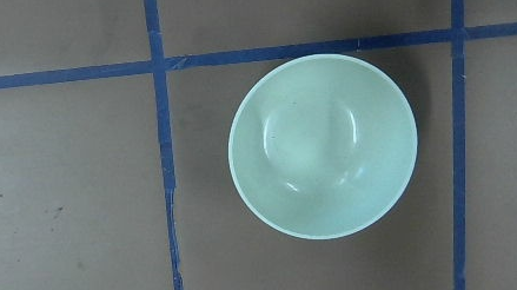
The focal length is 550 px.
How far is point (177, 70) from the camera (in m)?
0.437
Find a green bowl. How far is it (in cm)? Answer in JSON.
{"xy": [323, 136], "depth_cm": 44.2}
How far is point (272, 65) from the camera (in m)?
0.436
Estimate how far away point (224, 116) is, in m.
0.444
